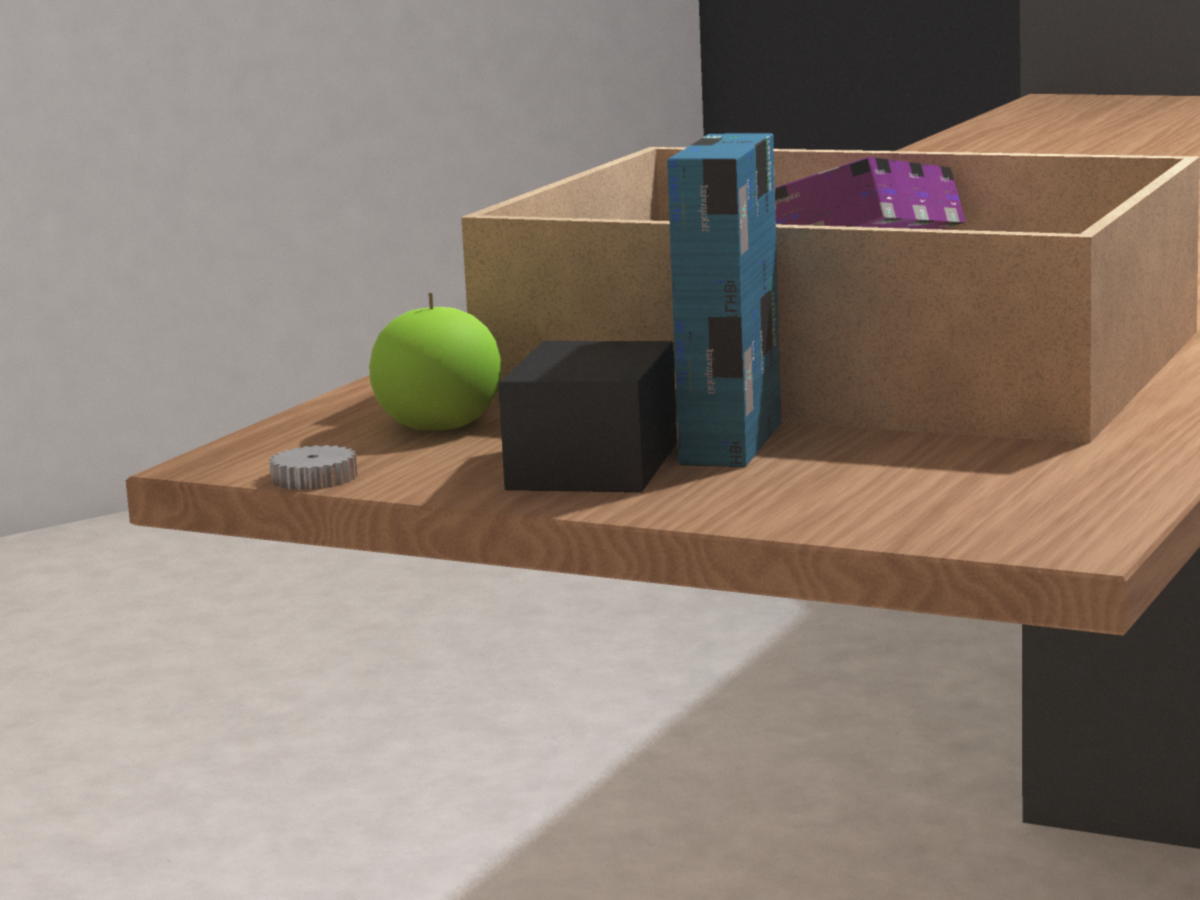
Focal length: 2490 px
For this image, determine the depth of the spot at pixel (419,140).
16.5 feet or so.
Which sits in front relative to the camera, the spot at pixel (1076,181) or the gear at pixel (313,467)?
The gear at pixel (313,467) is in front.
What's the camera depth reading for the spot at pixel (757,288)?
About 4.7 feet from the camera.
